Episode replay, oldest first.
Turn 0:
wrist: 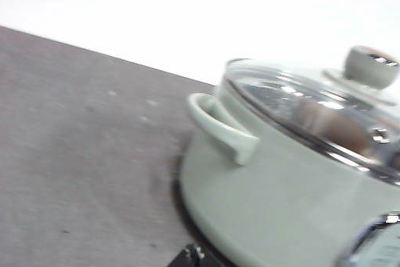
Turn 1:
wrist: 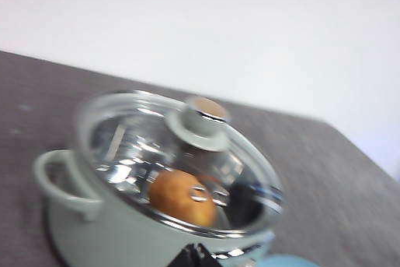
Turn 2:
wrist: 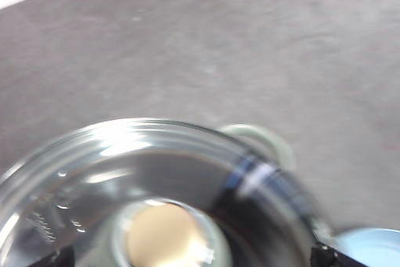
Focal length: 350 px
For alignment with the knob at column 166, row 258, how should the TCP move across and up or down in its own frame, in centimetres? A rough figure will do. 1 cm to the left, 2 cm down.
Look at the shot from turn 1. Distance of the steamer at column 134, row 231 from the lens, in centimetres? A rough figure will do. 29 cm.
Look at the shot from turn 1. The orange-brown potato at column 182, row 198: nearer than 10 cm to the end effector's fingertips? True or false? False.
